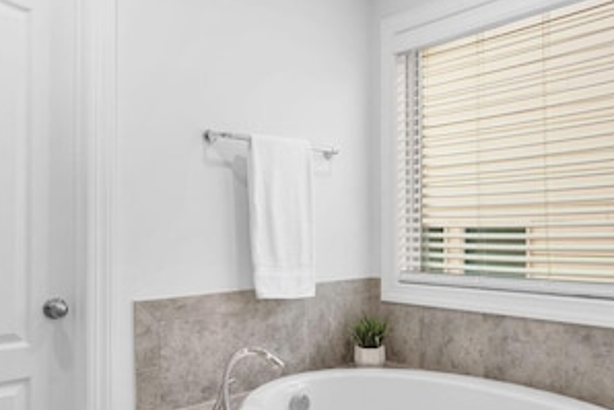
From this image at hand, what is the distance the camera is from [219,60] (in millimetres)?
2249

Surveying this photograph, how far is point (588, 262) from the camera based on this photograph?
2.01m

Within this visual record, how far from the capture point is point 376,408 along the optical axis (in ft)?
7.38

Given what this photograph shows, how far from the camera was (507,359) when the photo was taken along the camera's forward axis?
2.14 m

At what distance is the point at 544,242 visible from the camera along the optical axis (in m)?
2.15

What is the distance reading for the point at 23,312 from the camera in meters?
1.81

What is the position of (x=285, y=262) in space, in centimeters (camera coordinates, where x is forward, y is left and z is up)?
(224, 8, -23)

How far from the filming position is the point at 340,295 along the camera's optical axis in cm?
259

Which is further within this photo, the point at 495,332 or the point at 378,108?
the point at 378,108

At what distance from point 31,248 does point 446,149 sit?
5.51ft

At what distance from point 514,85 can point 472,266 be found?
75 cm

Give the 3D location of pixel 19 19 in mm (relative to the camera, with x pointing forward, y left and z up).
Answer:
(1900, 854, 540)

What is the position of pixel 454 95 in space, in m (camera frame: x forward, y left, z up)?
(2.56, -0.65, 0.46)

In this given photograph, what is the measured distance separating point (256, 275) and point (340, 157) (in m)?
0.75

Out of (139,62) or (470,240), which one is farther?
(470,240)

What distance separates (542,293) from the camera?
2078 mm

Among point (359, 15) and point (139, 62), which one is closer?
point (139, 62)

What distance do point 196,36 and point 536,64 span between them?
1.27 m

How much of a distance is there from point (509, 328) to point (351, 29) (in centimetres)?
151

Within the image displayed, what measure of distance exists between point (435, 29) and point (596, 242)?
3.71ft

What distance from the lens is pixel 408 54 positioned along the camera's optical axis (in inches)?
108
